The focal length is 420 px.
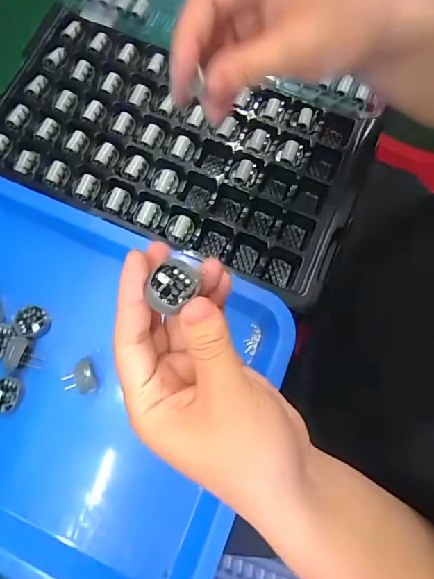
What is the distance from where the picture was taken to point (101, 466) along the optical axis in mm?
361

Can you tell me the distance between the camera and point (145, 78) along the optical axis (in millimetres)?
399

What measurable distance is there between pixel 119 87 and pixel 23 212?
0.163m

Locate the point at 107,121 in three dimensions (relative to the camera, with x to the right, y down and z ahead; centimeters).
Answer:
(-11.2, -17.3, 39.5)

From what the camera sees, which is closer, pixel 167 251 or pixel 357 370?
pixel 167 251

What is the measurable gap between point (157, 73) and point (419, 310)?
0.355m

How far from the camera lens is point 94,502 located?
35.5cm

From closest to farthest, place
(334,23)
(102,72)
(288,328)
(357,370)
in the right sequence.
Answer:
(334,23), (288,328), (102,72), (357,370)

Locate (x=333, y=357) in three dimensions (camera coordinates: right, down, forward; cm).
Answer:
(11.7, 6.3, 46.3)

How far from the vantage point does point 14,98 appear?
381 mm

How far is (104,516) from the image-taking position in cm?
35.4

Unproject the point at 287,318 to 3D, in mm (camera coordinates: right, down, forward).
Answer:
(55, 18, 358)

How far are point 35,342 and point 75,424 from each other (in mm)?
77

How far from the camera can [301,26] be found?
0.693 feet

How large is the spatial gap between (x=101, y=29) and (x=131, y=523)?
1.511 ft

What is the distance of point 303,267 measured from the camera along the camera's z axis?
373 mm

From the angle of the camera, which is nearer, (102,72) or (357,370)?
(102,72)

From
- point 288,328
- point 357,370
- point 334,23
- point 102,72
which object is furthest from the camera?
point 357,370

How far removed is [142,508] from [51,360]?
139 millimetres

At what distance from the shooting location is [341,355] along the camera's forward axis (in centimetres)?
46.1

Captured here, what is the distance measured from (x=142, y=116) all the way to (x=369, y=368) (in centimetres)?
34.1

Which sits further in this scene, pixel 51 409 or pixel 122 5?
pixel 122 5

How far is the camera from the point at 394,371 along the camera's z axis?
450mm
